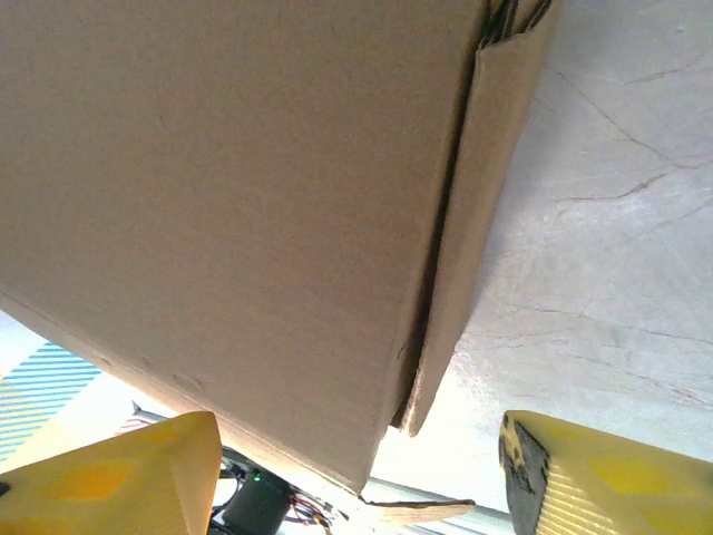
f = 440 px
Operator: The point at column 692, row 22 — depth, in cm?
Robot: 10.0
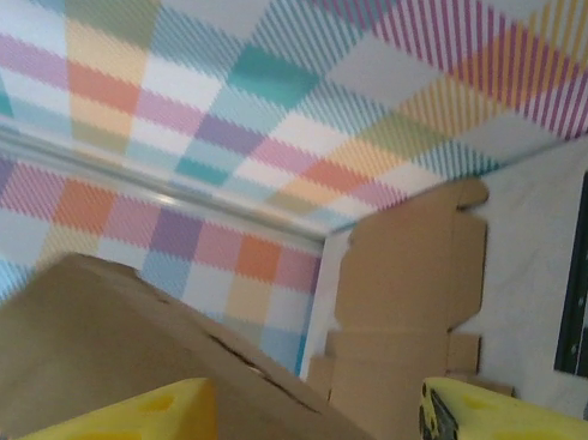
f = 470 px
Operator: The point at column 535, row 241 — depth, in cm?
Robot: 49.2
